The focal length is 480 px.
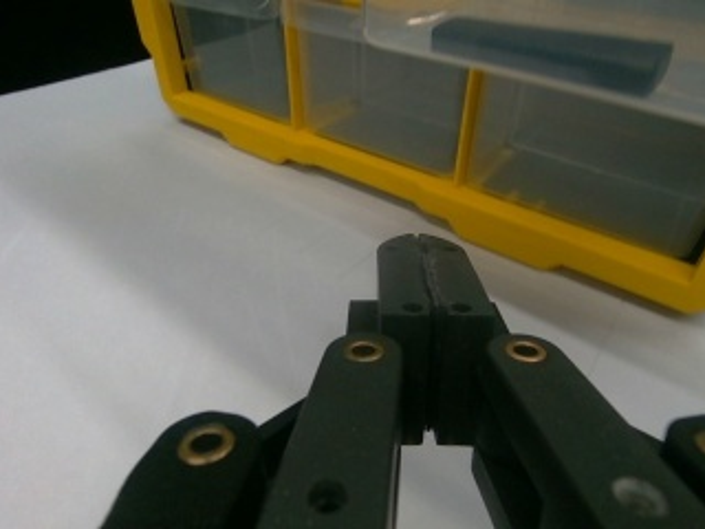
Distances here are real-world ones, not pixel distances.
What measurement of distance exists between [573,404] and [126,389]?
0.576 ft

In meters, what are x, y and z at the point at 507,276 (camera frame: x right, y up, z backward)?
(0.080, -0.006, -0.241)

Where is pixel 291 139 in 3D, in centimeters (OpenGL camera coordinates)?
(-3.9, 8.1, -31.4)

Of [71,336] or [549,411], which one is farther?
[71,336]

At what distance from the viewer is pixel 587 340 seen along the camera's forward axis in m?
0.207

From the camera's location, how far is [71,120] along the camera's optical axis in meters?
0.398

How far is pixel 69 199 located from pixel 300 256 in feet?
0.514

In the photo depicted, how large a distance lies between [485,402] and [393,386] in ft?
0.069

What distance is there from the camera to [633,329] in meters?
0.211

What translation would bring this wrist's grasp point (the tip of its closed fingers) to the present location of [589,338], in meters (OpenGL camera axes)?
(0.091, -0.026, -0.096)

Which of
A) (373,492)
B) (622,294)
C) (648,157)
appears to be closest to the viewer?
(373,492)

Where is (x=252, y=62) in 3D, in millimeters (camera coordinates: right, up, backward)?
(-66, 134, -321)

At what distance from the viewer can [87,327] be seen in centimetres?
21.5

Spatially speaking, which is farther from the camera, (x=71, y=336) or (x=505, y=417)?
(x=71, y=336)

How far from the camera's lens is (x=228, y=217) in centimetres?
28.4

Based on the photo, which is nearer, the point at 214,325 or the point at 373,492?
the point at 373,492

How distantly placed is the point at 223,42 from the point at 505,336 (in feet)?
1.051

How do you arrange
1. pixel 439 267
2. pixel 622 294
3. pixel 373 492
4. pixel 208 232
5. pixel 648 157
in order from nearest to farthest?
pixel 373 492, pixel 439 267, pixel 648 157, pixel 622 294, pixel 208 232

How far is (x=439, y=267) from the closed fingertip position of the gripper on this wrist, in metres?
0.016

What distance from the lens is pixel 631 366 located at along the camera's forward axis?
0.195m

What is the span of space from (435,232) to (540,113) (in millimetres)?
85

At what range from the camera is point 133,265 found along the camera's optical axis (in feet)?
0.820

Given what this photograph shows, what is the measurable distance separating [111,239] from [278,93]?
0.139 metres

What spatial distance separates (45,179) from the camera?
1.049ft

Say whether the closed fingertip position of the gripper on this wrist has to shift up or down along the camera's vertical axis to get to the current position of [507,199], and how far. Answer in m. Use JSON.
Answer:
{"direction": "up", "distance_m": 0.041}

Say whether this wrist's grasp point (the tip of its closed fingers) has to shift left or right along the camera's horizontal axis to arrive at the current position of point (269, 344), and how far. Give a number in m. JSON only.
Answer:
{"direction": "left", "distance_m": 0.050}

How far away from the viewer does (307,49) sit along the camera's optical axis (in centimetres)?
28.5
